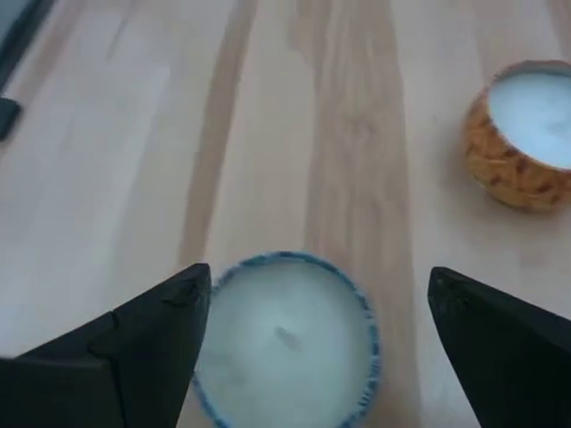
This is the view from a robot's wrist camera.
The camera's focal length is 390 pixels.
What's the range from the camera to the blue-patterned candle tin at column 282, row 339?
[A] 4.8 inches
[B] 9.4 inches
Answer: [A] 4.8 inches
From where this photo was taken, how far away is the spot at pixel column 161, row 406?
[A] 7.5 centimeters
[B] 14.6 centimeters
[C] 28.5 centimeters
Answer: [A] 7.5 centimeters
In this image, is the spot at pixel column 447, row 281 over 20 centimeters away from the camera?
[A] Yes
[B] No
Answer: [B] No
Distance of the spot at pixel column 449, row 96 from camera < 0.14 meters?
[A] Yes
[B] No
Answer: [B] No
